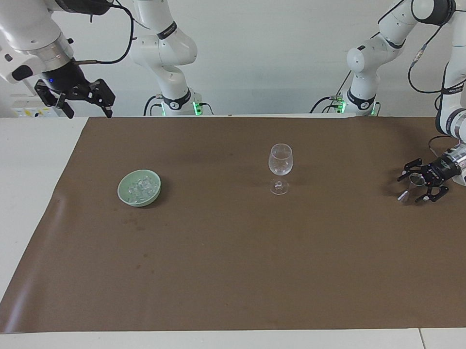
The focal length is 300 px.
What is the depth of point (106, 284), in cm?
84.2
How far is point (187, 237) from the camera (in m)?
0.93
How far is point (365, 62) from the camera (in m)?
1.10
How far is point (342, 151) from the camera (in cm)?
114.5
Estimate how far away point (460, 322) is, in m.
0.80
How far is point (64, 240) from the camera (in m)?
0.91
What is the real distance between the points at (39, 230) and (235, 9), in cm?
127.0
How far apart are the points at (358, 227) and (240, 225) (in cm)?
38.3
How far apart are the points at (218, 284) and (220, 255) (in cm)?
8.4
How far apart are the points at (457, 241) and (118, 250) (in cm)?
105.2
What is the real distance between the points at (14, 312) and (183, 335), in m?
0.46
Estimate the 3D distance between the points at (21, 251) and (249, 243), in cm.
68.1
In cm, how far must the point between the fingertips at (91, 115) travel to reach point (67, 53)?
18.4
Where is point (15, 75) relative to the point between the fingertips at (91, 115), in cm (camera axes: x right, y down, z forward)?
-1.5, -3.1, -19.7
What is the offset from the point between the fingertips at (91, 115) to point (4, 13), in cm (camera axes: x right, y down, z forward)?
2.2, -10.7, -26.1
